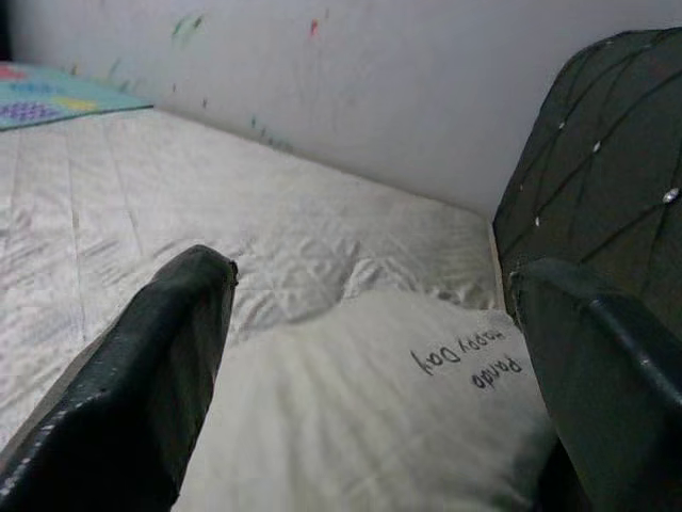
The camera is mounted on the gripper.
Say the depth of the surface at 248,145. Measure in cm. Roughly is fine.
That's 134 cm.
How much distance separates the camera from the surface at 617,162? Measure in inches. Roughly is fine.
Roughly 24 in.
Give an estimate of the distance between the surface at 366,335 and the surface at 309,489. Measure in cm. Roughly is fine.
My estimate is 18 cm.
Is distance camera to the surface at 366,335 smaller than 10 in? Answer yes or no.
No
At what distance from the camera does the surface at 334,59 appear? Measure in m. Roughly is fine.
About 1.26 m.
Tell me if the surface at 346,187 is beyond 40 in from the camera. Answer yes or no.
Yes
